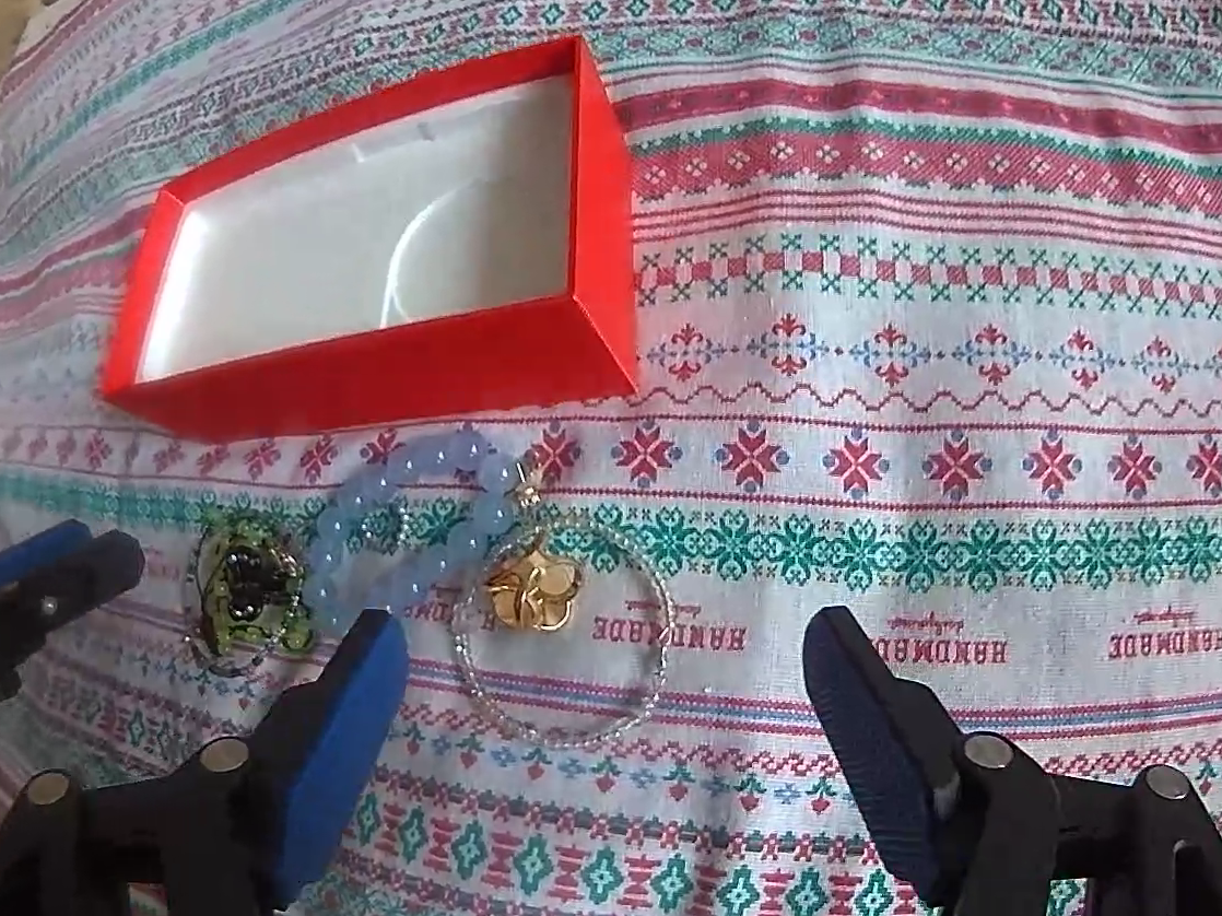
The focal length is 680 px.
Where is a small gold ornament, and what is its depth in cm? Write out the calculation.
Pixel: (535, 589)
Opposite edges: (504, 623), (569, 558)
Size in pixels = √((569 - 504)² + (623 - 558)²) = 92 px
Physical size ≈ 2.6 cm
Depth = focal length × physical size / size in pixels = 680 × 2.6 / 92 = 19.2 cm
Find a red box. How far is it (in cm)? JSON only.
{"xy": [261, 254], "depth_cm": 20.6}
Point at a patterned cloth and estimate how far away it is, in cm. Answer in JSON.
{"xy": [1056, 175], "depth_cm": 17.1}
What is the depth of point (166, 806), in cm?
6.2
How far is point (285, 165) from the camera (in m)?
0.208
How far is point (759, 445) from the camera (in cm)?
17.4
